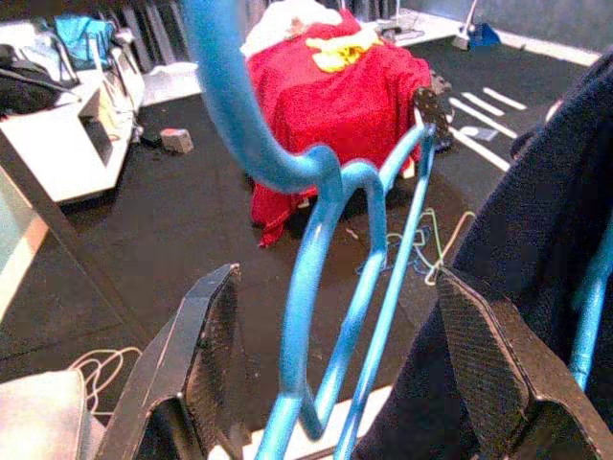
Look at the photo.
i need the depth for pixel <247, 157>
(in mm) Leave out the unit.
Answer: 78
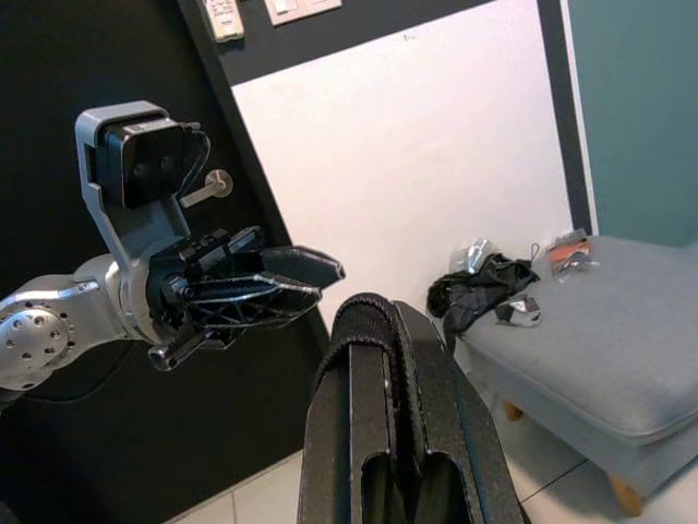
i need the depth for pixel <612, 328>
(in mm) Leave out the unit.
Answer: 856
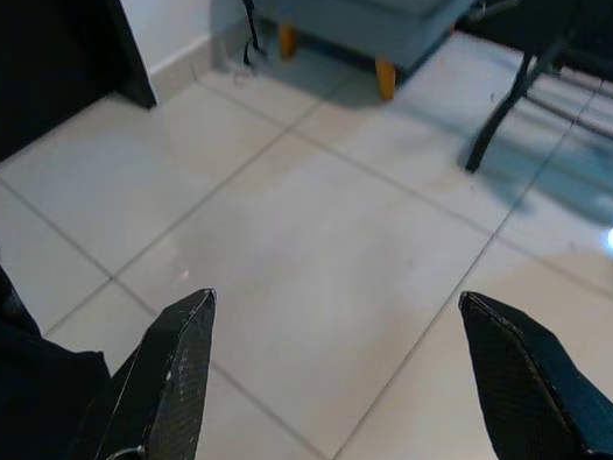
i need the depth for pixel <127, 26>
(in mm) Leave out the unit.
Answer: 1085
